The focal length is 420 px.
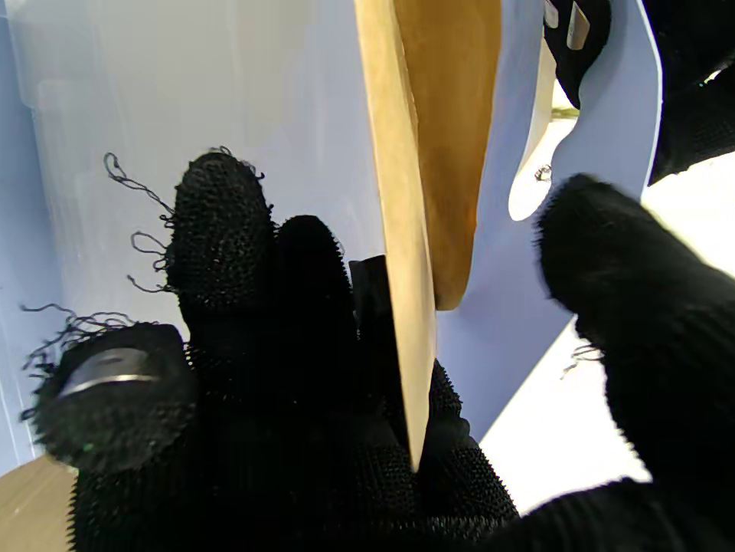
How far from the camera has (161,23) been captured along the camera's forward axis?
0.551 feet

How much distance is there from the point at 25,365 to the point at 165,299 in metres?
0.059

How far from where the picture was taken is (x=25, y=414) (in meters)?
0.171

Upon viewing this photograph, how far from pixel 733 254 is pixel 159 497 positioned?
2.003 ft

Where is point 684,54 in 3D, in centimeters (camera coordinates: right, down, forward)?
(9.6, -6.8, 12.5)

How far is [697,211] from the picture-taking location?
530 mm

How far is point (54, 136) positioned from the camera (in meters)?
0.152

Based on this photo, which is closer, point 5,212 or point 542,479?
point 5,212

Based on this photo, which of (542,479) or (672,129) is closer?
(672,129)

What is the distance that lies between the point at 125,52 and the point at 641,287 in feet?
0.617

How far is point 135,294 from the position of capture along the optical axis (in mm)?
193

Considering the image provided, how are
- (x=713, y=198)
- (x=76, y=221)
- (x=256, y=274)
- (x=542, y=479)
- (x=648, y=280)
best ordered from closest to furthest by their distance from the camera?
1. (x=648, y=280)
2. (x=256, y=274)
3. (x=76, y=221)
4. (x=542, y=479)
5. (x=713, y=198)

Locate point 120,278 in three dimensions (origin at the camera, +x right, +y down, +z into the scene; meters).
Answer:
(-0.109, 0.001, 0.185)

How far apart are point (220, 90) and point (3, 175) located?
9.3 cm

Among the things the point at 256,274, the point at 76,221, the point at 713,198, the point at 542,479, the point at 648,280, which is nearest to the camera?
the point at 648,280

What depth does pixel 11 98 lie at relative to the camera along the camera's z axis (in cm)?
13.9

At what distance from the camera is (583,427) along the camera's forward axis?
0.391m

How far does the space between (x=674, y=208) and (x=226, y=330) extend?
0.639m

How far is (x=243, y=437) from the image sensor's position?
81 millimetres

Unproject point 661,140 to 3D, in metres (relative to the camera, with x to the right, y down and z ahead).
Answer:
(0.092, -0.042, 0.129)

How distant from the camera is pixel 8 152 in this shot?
14.3 centimetres

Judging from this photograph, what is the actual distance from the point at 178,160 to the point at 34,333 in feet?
0.301

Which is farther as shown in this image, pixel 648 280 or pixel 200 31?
pixel 200 31
